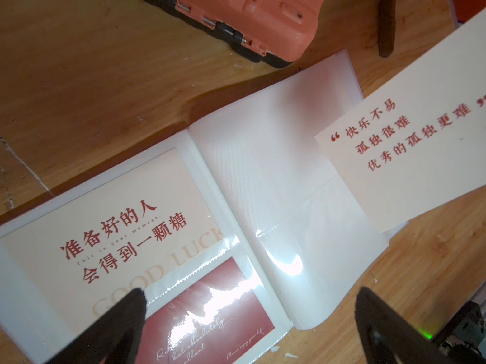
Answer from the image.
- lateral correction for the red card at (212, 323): left
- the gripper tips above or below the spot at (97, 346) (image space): above
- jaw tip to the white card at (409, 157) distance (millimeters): 151
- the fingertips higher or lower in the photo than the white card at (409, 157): lower
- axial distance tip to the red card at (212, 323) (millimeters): 64
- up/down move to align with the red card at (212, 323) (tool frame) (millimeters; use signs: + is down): 126
